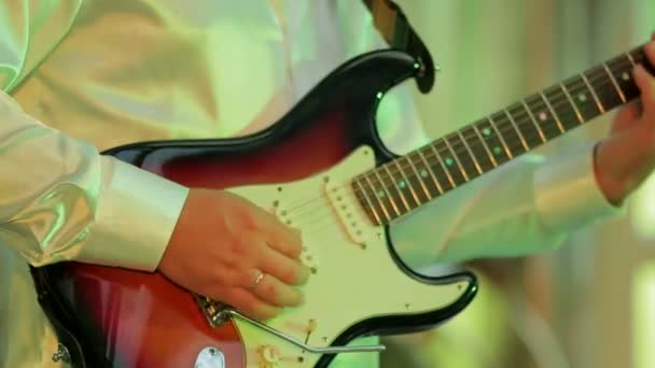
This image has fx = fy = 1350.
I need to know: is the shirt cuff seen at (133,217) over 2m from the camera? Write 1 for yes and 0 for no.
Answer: 0
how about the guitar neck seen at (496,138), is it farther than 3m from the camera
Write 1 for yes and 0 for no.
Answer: 0
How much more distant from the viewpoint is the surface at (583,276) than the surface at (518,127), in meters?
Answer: 0.48
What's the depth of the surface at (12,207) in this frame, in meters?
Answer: 1.31
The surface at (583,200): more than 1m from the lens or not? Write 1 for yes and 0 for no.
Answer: 1
